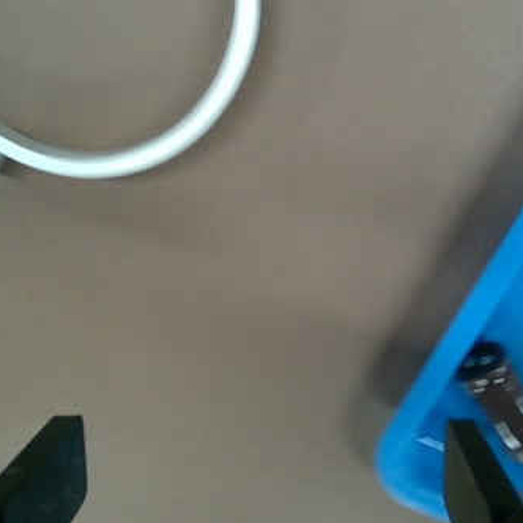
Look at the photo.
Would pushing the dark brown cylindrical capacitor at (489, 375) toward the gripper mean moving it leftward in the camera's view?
yes

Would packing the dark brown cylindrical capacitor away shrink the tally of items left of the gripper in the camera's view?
no

